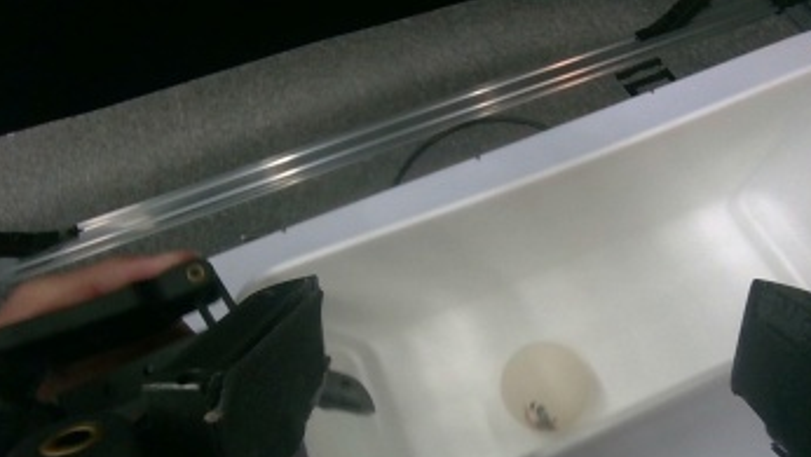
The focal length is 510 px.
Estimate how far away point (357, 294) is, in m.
0.223
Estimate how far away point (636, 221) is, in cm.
27.4
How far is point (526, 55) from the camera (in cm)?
131.5
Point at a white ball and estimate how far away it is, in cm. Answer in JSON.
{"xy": [549, 390], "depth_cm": 25.5}
